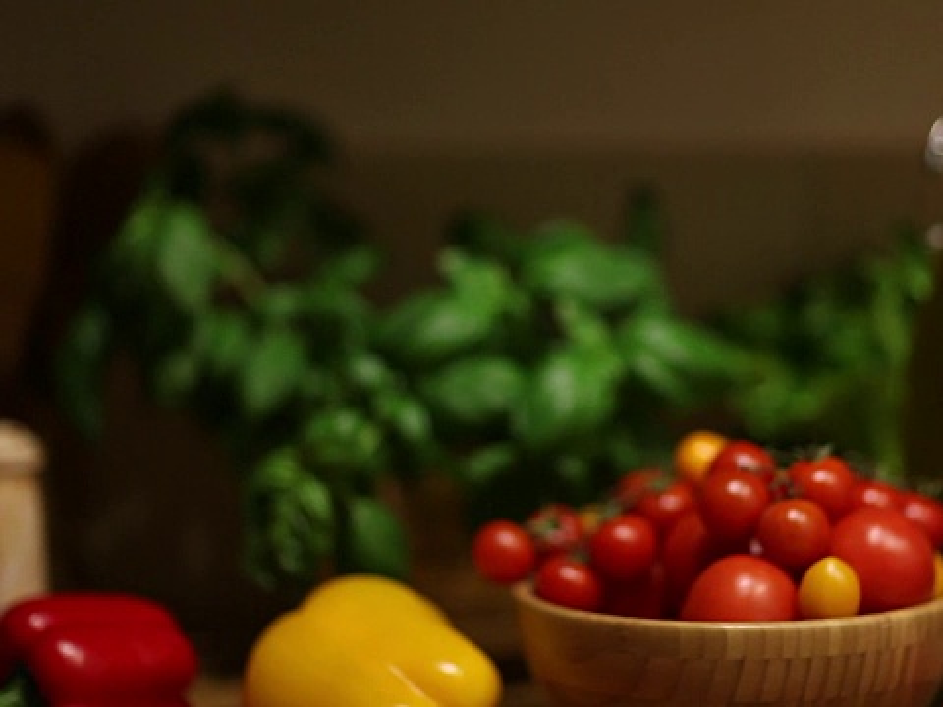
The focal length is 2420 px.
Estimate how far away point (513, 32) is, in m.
1.313
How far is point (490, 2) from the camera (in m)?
1.309
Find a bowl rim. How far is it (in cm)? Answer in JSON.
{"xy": [743, 625], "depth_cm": 91.2}
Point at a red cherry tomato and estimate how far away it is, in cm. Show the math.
Pixel: (741, 592)
Endpoints: (686, 596), (796, 590)
Size in the image = sqrt((796 - 686)^2 + (596 - 590)^2) = 110 px
Real size: about 4.2 cm
Distance = focal length * real size / size in the image = 2420 * 4.2 / 110 = 92.4 cm
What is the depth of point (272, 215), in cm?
118.8
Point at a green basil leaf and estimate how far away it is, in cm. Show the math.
Pixel: (588, 270)
Endpoints: (527, 256), (663, 285)
Size in the image = sqrt((663 - 527)^2 + (285 - 256)^2) = 139 px
Real size: about 6.7 cm
Distance = focal length * real size / size in the image = 2420 * 6.7 / 139 = 116.6 cm
